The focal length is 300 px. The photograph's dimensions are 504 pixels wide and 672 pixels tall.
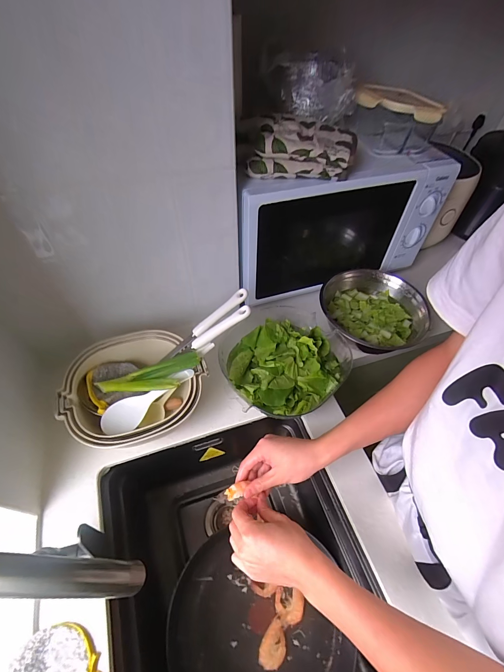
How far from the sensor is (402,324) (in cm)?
71.5

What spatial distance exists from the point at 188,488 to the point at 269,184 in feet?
2.18

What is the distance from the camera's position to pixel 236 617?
1.674 feet

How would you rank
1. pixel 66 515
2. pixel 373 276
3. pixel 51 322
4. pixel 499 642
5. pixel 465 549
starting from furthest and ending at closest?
1. pixel 373 276
2. pixel 51 322
3. pixel 66 515
4. pixel 465 549
5. pixel 499 642

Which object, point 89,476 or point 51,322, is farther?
point 51,322

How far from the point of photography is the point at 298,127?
0.58 metres

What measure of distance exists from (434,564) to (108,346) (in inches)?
24.87

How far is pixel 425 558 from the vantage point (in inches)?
14.76

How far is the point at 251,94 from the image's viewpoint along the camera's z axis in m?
0.58

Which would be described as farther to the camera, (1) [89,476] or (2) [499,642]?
(1) [89,476]

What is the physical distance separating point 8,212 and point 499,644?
81.8cm

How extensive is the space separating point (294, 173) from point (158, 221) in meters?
0.26

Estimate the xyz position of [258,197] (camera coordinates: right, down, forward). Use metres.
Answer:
(0.013, -0.230, 0.551)

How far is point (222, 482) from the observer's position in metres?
0.70

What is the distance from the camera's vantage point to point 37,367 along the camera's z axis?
2.104 ft

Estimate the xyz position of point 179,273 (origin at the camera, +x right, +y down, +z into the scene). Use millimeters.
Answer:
(-144, -118, 632)

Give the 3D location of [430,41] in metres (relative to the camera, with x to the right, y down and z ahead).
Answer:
(0.433, -0.697, 0.806)

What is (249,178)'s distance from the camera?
574mm

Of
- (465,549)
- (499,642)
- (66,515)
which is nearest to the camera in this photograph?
(499,642)

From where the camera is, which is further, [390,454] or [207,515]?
[207,515]

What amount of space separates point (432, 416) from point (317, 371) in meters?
0.26

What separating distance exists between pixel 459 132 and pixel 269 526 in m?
1.36

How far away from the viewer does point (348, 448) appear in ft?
1.34
